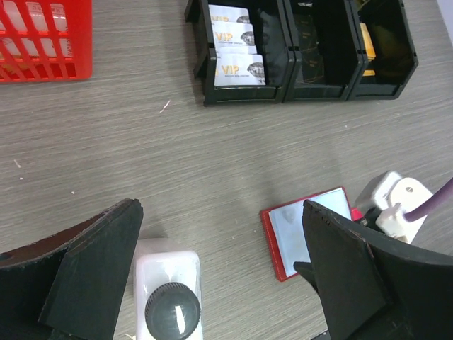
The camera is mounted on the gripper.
<question>How much farther forward along the tool axis is the red basket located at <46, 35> than the fingertips?</question>
<answer>Estimated 6.4 inches.</answer>
<question>What direction, left or right, puts the gripper in line with the white bottle located at <167, 287>?</question>
<answer>Left for the white bottle located at <167, 287>.</answer>
<question>How far left or right of the fingertips is the red basket?</question>
<answer>6.0 inches left, approximately.</answer>
<question>How much does the wrist need to advance for the fingertips to be even with the pale credit card located at <236, 70>?</question>
<answer>The pale credit card located at <236, 70> is 11.5 inches ahead.</answer>
<question>What's the z-distance of the white bottle located at <167, 287> from the camera?</question>
<answer>7.1 inches or so.</answer>
<question>Relative to the hand, does the pale credit card located at <236, 70> fall on the left or right?</question>
<answer>Right, I think.</answer>
